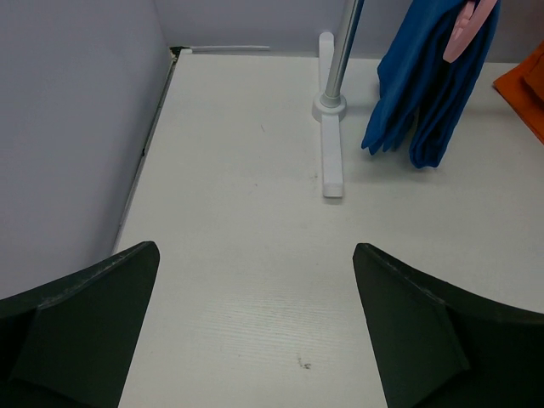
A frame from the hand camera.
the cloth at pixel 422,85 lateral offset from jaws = right by 17.6 cm
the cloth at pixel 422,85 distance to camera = 36.8 cm
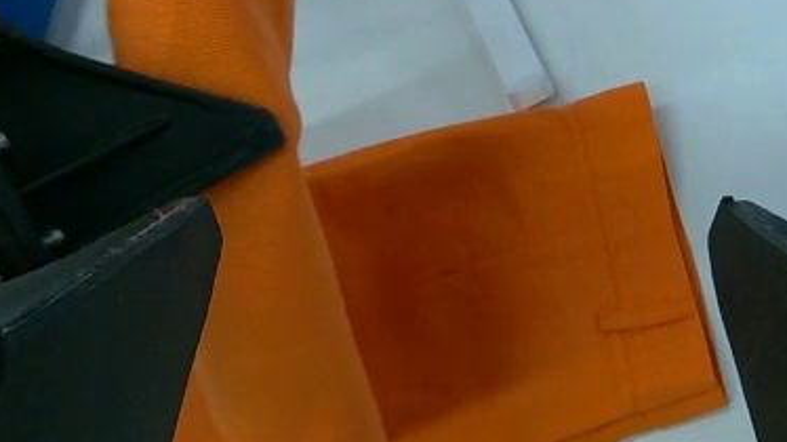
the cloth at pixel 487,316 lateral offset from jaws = right by 1.6 cm
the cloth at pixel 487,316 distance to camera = 49.4 cm
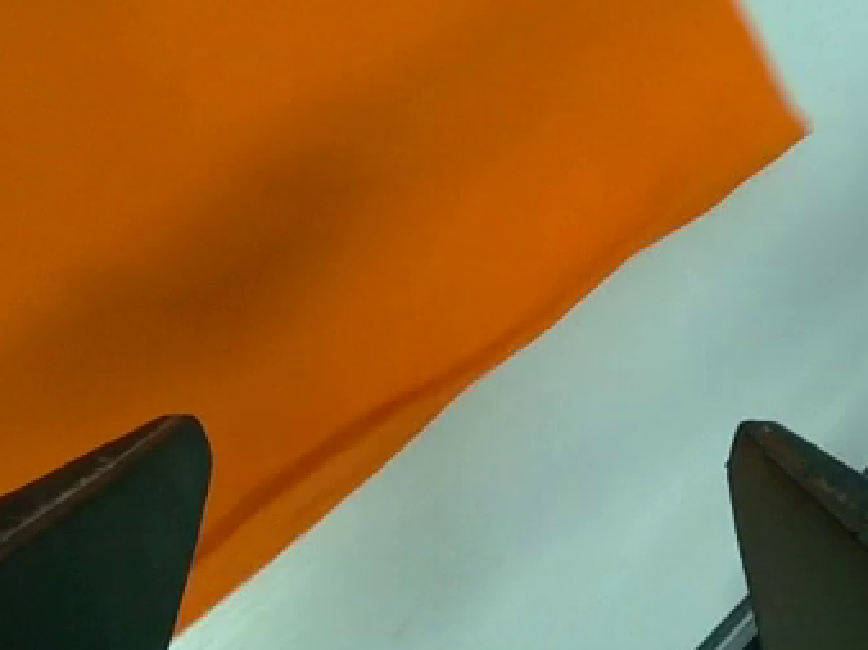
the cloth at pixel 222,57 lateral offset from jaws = left by 7.7 cm
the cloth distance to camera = 28.7 cm
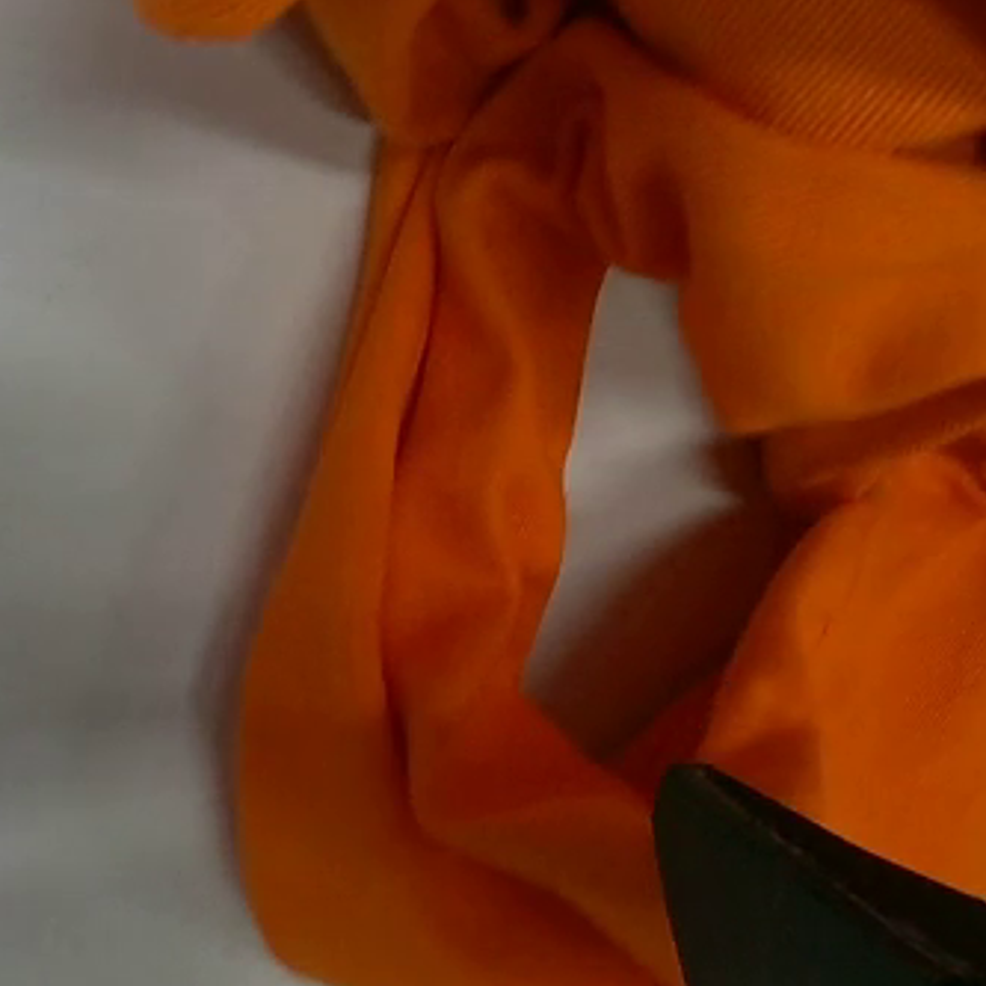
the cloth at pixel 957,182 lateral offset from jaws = right by 8.6 cm
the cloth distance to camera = 15.5 cm
